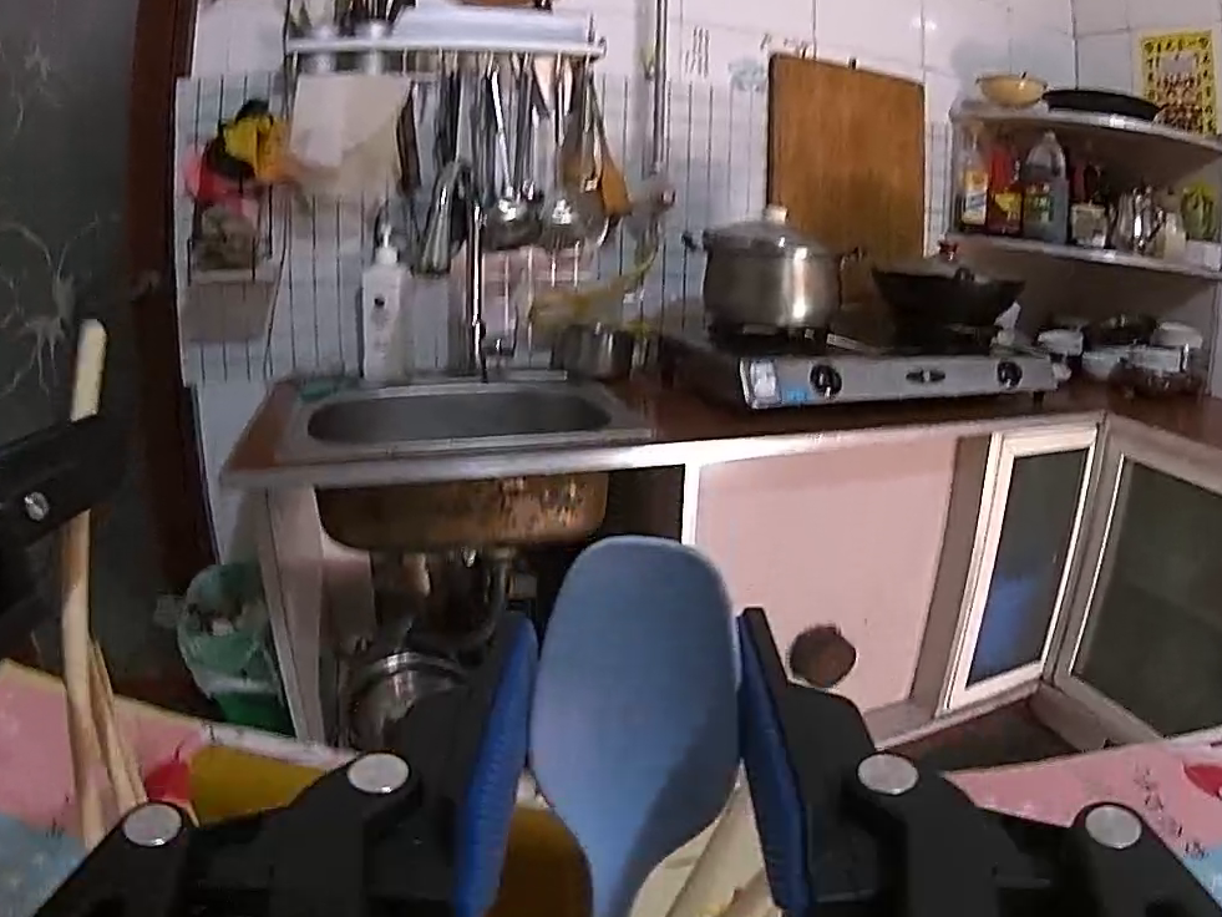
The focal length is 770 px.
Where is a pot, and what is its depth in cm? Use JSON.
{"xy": [774, 277], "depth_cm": 122.2}
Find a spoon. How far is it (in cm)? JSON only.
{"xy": [635, 677], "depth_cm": 11.0}
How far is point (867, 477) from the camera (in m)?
1.223
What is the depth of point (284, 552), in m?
0.932
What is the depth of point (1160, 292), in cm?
162.8
